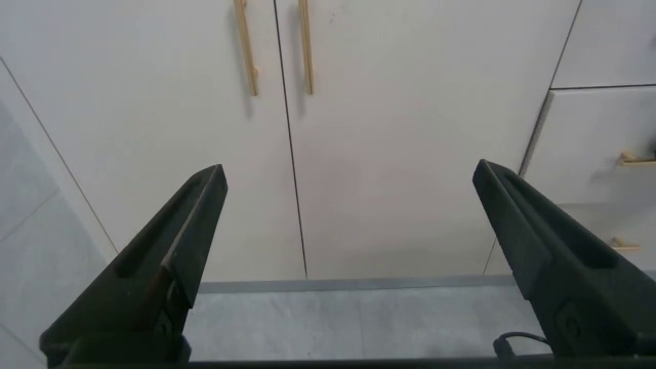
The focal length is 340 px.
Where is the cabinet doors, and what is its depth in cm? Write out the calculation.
Location: (411, 133)
Opposite edges: (292, 138), (528, 138)
Apparent span = 528 - 292 = 236 px
Actual span ≈ 38.9 cm
Distance from the camera = focal length · actual span / apparent span = 340 · 38.9 / 236 = 56.0 cm
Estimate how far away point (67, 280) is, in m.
0.603
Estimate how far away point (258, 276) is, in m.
0.746
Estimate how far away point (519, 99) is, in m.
0.510
